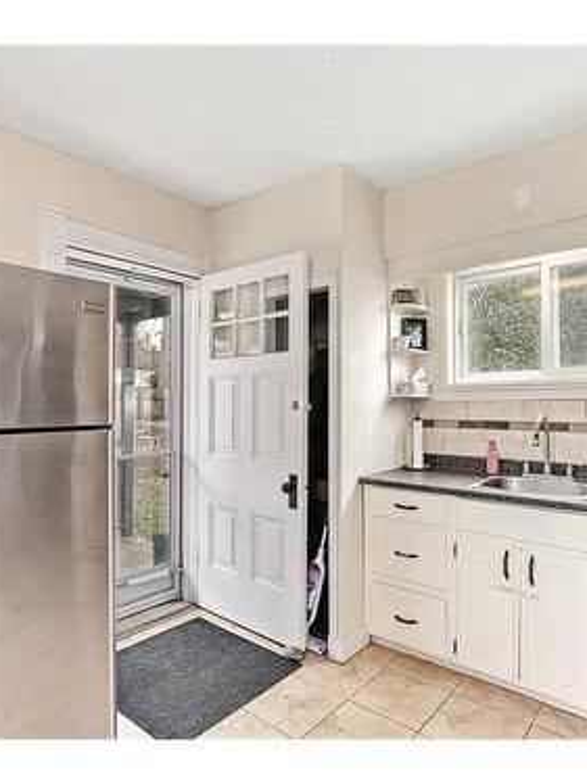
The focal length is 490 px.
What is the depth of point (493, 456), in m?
2.652
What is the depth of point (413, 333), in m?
2.918
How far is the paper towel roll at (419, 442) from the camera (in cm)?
286.9
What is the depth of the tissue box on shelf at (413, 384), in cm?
281.3
